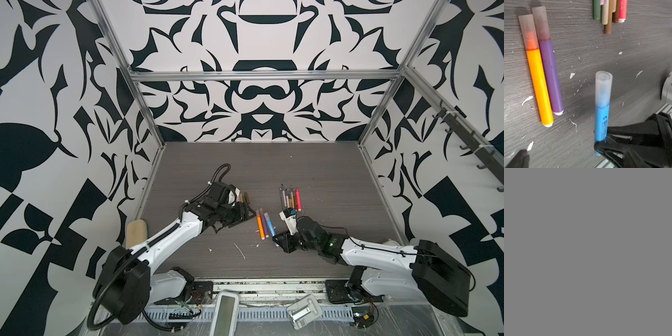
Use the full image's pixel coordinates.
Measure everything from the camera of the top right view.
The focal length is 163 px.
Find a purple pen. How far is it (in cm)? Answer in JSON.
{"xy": [550, 76], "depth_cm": 20.6}
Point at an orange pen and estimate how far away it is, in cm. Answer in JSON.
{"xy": [539, 87], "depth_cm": 19.7}
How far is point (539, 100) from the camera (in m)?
0.202
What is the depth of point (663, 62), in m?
0.536
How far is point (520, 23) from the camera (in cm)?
17.6
